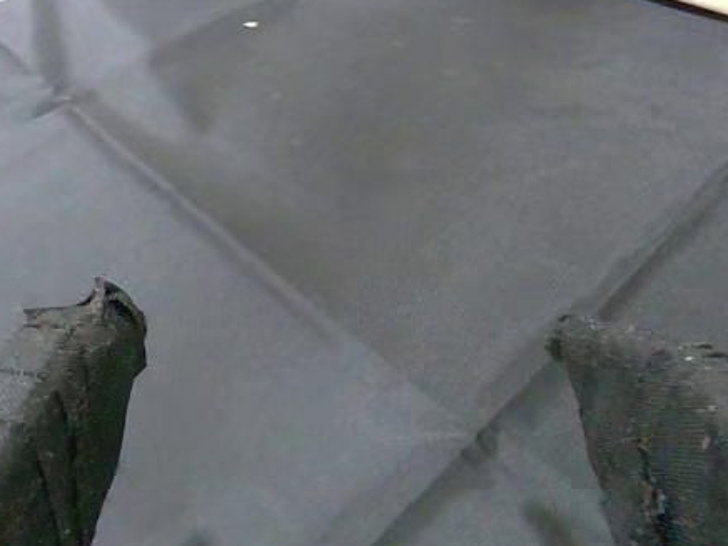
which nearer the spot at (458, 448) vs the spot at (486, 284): The spot at (458, 448).
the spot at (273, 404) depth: 19.0 centimeters.
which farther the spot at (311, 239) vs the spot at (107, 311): The spot at (311, 239).
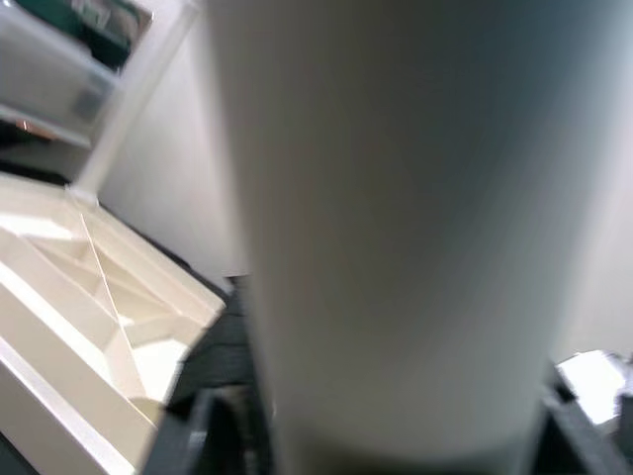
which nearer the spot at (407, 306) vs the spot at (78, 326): The spot at (407, 306).
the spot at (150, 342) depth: 41.2 centimeters.
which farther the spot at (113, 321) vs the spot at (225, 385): The spot at (113, 321).
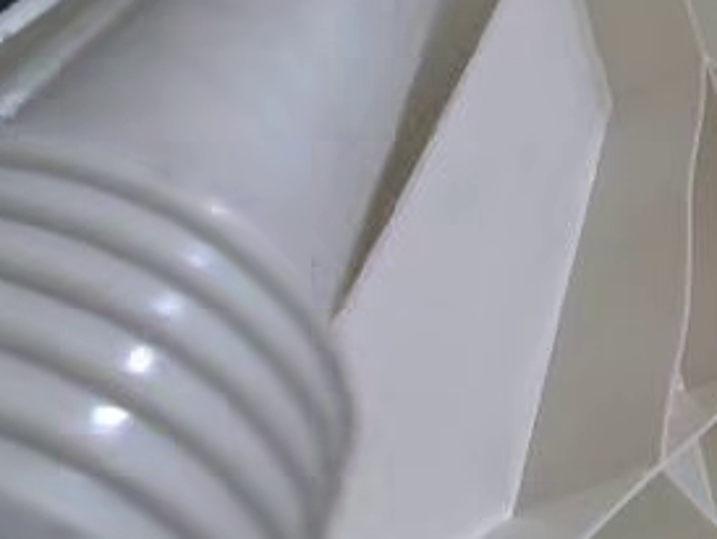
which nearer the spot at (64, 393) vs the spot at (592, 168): The spot at (64, 393).
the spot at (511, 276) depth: 19.3 centimeters.
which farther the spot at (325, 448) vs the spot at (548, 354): The spot at (548, 354).
